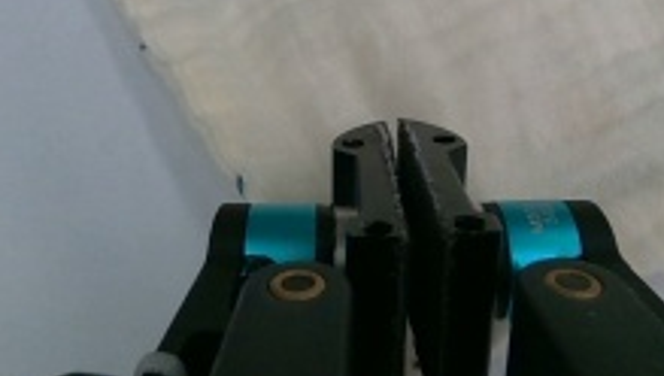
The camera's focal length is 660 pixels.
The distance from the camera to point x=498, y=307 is 81 millimetres.
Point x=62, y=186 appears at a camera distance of 120 millimetres.
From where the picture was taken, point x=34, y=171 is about 122 millimetres away.
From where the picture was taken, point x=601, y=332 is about 63 millimetres away.
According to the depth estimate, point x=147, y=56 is 128 millimetres from the camera.
